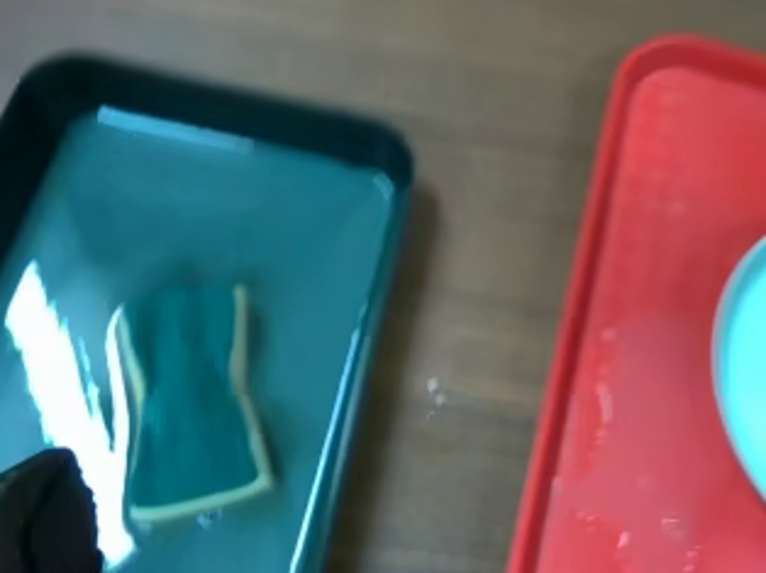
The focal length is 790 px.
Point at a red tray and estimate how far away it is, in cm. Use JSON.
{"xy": [659, 562], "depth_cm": 35.0}
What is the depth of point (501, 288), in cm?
39.5
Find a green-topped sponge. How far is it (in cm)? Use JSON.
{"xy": [181, 330], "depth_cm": 33.2}
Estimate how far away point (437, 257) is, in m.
0.397
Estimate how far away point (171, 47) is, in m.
0.425
